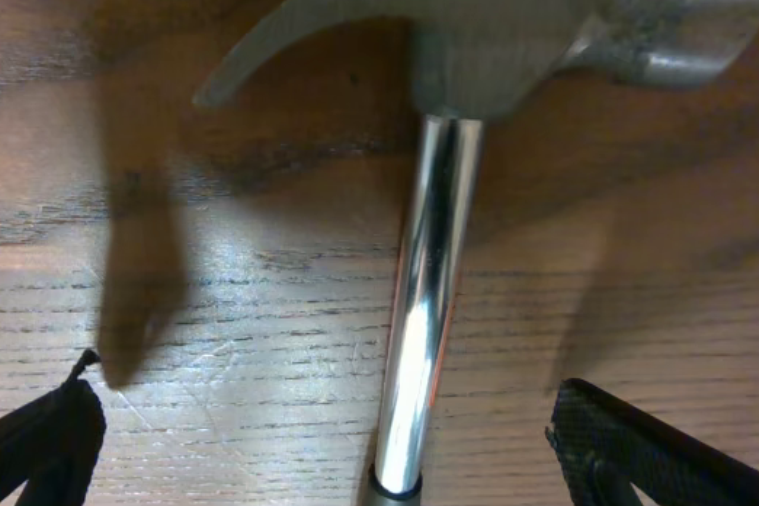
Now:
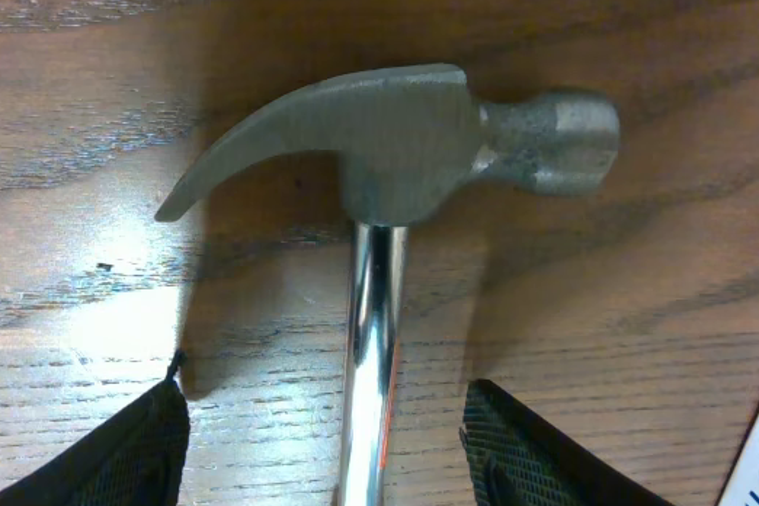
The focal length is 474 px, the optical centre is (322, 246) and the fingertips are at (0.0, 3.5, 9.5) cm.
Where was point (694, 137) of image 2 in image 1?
out of view
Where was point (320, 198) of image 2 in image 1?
[378, 97]
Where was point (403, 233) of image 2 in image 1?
[479, 130]
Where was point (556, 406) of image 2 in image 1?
[622, 349]
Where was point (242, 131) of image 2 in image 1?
out of view
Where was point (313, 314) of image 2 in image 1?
[361, 236]
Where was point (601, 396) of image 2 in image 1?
[674, 340]
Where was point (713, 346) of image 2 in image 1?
out of view
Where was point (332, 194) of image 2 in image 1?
[394, 88]
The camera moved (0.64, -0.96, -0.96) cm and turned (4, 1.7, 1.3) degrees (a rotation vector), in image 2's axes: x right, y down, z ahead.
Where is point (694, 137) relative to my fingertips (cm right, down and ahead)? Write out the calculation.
Match in image 1: out of view, so can't triangulate
Estimated depth: about 8.1 cm
Right of the camera = (x - centre x) * depth / focal length = (694 - 322) * 8.1 / 474 = 6.4 cm
Down from the camera = (y - centre y) * depth / focal length = (137 - 246) * 8.1 / 474 = -1.9 cm
From the fingertips = (right, down, depth) - fingertips = (6.4, -1.9, 8.1) - (0.0, 3.5, 9.5) = (6.4, -5.4, -1.4) cm
Between the fingers? no
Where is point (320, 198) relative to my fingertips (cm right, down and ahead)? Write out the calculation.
Match in image 1: (378, 97)
Lens distortion: small
With the camera's turn undone = (378, 97) rotated by (-4, -1.7, -1.3) degrees = (360, 132)
Shift in y = 132 - 198 = -66 px
Pixels from centre = 132 - 246 = -114 px
Depth = (focal length * move down - pixels from centre * move ahead) / shift = (474 * (-0.96) - (-114) * (-0.96)) / (-66) = (-455.04 - 109.44) / (-66) = -564.48 / (-66) = 8.6 cm
Right of the camera = (x - centre x) * depth / focal length = (320 - 322) * 8.6 / 474 = 0.0 cm
Down from the camera = (y - centre y) * depth / focal length = (198 - 246) * 8.6 / 474 = -0.9 cm
From the fingertips = (right, down, depth) - fingertips = (0.0, -0.9, 8.6) - (0.0, 3.5, 9.5) = (0.0, -4.4, -0.9) cm
Between the fingers? no
